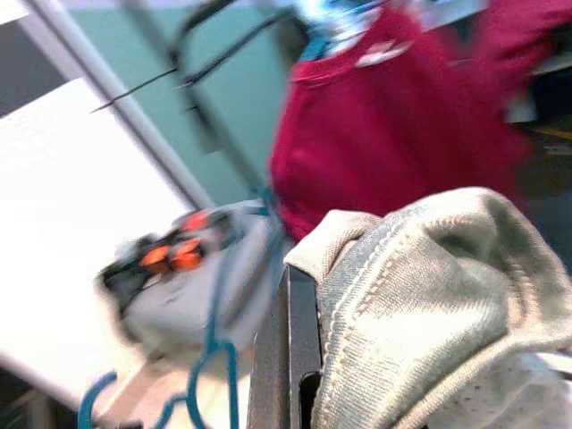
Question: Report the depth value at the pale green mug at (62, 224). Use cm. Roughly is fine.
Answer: No pale green mug in this image

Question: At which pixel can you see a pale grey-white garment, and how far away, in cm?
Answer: (429, 295), 7 centimeters

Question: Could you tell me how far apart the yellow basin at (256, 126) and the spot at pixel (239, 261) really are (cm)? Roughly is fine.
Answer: Not in view

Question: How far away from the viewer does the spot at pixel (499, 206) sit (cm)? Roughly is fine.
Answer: 9 centimeters

